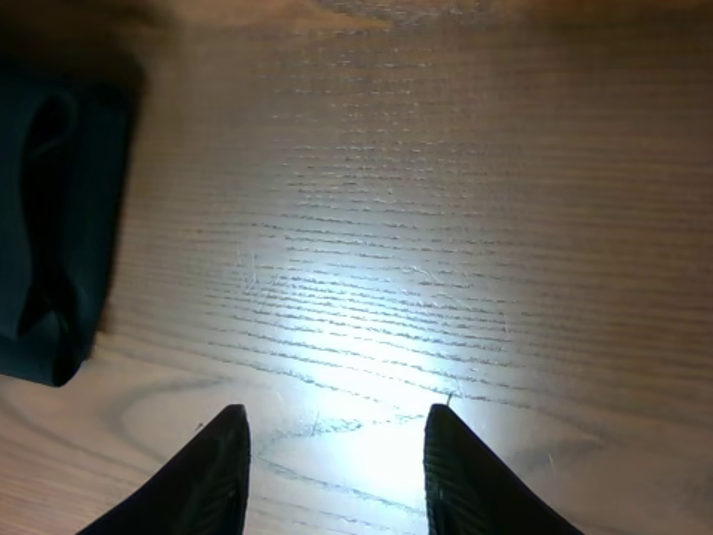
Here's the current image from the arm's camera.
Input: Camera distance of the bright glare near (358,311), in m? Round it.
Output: Its depth is about 0.24 meters.
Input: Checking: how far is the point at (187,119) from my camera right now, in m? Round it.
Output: 0.22 meters.
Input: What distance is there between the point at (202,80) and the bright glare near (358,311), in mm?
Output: approx 130 millimeters
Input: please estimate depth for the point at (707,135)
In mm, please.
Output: Roughly 183 millimeters.
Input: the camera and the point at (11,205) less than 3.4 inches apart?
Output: no
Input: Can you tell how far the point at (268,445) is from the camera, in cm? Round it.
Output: Roughly 27 centimeters from the viewpoint.
